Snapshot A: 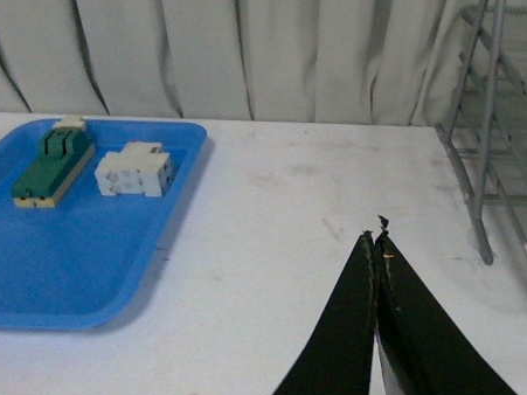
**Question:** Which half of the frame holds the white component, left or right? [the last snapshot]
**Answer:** left

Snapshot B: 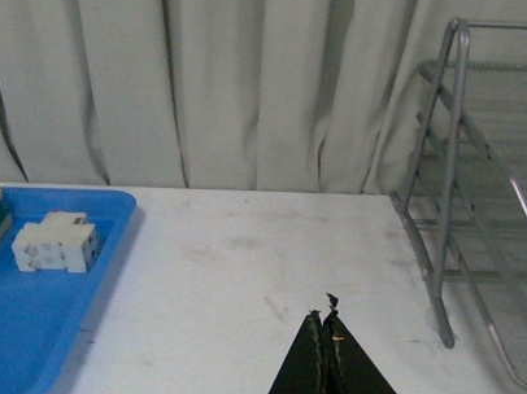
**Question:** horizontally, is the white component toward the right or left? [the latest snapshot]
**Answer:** left

